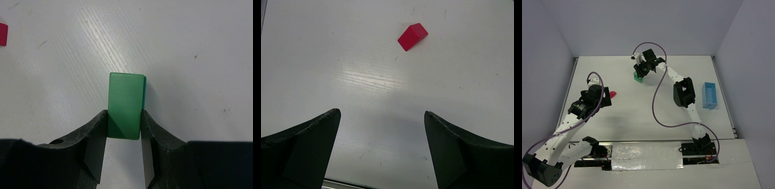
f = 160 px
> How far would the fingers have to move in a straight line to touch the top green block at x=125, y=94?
23 mm.
